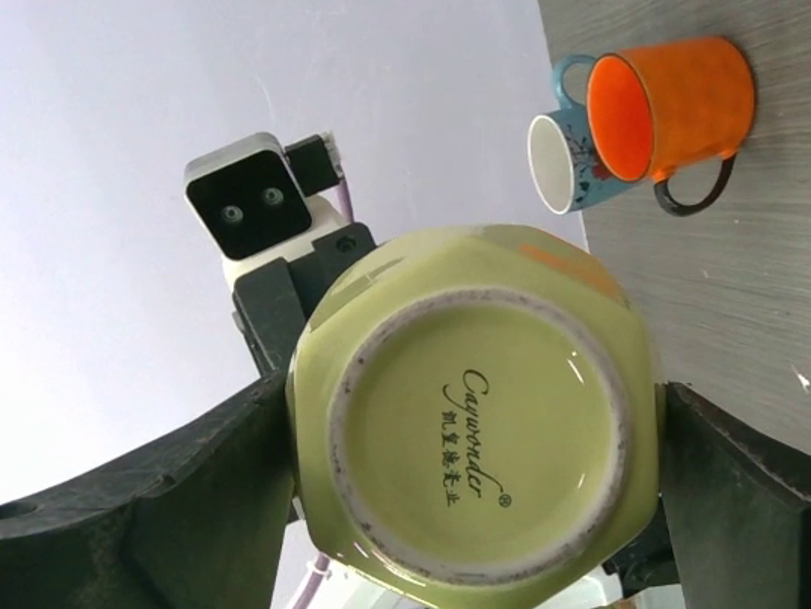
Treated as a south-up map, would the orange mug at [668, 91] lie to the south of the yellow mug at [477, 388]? yes
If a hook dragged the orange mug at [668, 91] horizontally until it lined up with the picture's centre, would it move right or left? left
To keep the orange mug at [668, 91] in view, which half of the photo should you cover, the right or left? left
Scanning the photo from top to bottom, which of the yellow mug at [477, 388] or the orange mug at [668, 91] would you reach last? the yellow mug
